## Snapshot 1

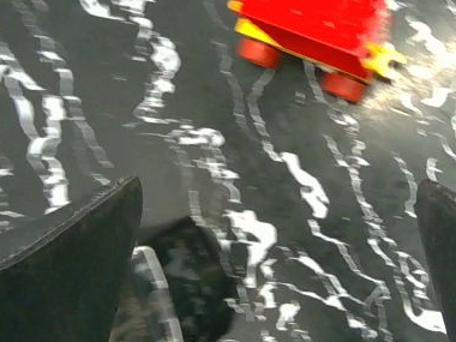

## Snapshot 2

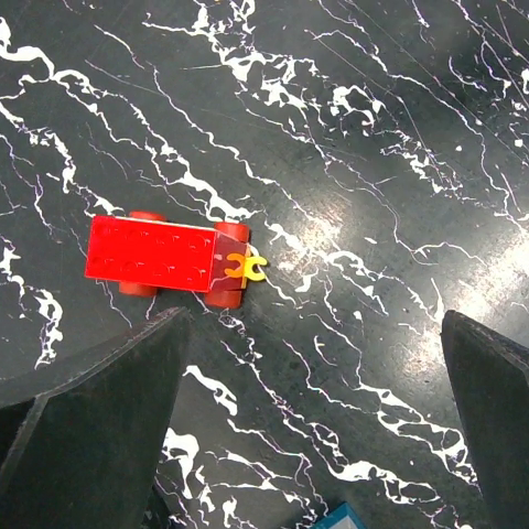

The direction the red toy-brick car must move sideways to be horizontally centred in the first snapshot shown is left.
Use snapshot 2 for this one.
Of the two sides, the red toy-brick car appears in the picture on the left.
